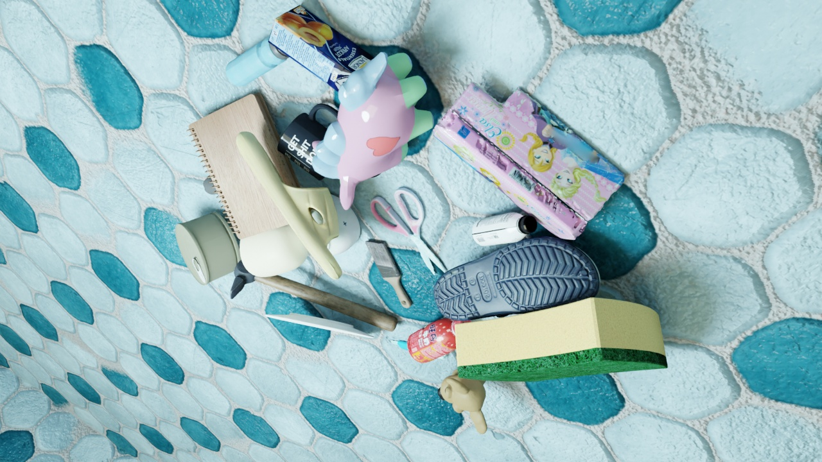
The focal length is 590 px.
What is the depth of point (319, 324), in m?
1.111
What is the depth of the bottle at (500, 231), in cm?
81.6
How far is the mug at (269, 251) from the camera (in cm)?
105.8
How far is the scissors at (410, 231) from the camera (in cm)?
94.0
